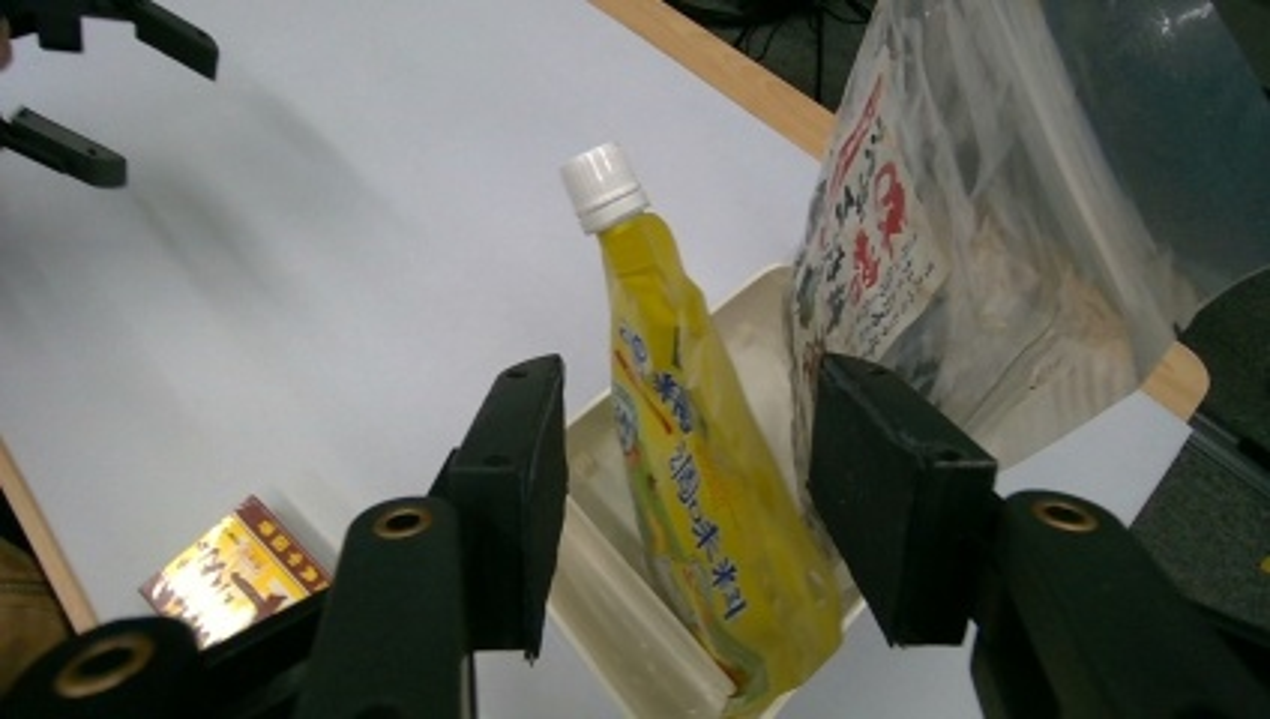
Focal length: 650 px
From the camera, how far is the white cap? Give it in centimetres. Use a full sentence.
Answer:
Measured from the camera, the white cap is 18.0 cm away.
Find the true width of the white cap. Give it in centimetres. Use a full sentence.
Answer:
For the white cap, the width is 1.9 cm.
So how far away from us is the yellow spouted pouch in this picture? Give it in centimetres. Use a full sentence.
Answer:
The distance from the camera to the yellow spouted pouch is 20.9 cm.
